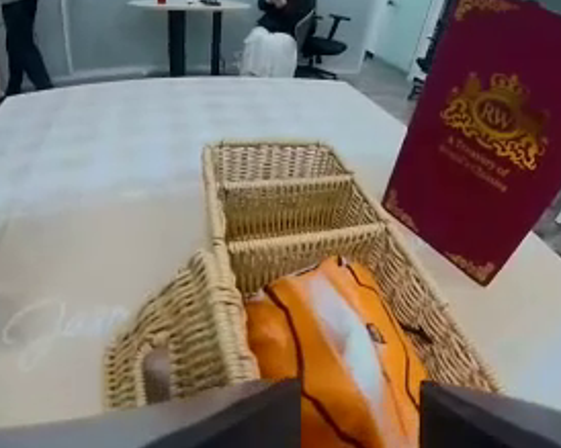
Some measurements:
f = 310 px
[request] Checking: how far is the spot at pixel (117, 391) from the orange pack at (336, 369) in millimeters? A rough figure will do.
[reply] 147
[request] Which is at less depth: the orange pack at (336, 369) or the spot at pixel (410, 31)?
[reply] orange pack at (336, 369)
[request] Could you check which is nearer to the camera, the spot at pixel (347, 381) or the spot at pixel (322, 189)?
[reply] spot at pixel (347, 381)
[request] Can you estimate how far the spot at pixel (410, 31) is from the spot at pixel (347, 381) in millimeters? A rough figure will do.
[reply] 4520
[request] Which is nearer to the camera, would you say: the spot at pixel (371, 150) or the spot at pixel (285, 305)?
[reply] spot at pixel (285, 305)
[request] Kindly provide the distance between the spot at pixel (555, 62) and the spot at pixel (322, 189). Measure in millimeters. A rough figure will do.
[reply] 218
